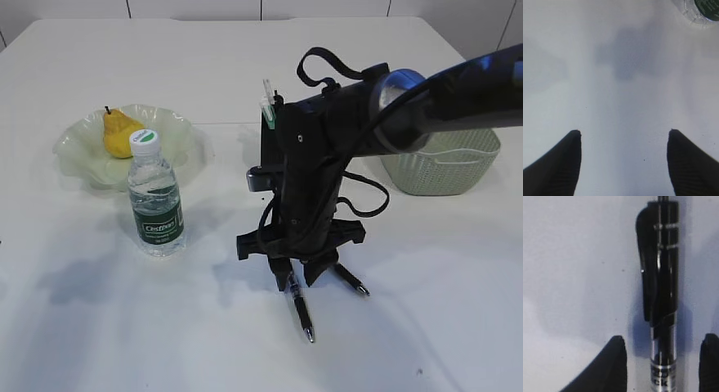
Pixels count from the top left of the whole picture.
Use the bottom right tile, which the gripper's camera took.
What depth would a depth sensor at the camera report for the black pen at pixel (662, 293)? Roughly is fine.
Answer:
About 112 mm
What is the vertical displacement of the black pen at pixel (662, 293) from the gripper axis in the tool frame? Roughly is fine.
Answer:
23 mm up
